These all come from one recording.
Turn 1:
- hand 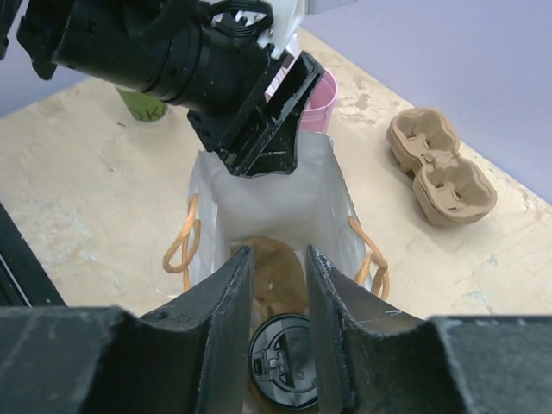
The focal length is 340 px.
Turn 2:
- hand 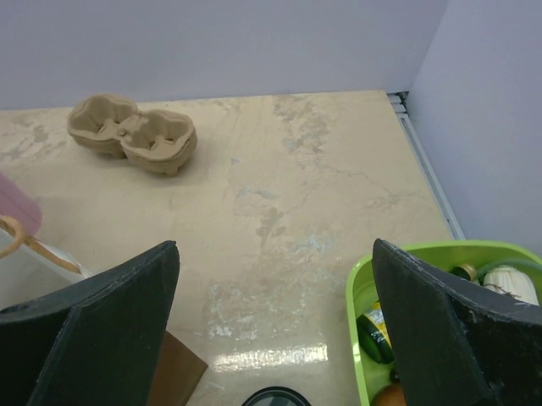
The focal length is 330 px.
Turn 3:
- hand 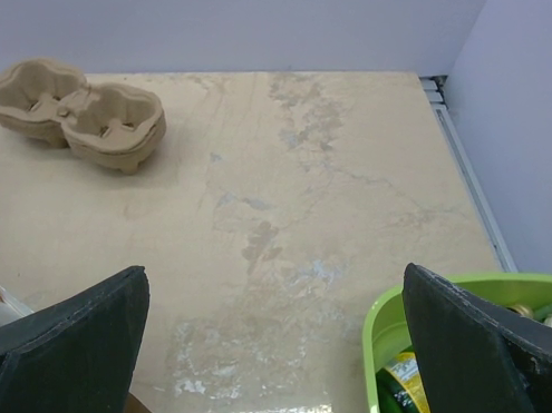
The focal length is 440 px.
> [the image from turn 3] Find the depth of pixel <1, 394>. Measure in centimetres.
7.0 cm.
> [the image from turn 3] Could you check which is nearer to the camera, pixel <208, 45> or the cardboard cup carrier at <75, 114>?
The cardboard cup carrier at <75, 114>.
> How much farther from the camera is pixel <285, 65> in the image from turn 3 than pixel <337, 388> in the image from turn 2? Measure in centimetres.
29.7 cm.
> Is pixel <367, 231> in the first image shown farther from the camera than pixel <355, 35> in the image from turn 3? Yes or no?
No.
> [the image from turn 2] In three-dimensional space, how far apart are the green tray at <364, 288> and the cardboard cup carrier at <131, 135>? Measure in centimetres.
43.6 cm.
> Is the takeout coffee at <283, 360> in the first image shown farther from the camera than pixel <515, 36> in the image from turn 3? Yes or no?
No.
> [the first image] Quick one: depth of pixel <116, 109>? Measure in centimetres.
63.6 cm.
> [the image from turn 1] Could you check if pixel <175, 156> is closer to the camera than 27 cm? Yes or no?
No.
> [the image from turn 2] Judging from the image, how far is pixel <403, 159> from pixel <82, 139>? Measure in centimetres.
56.2 cm.
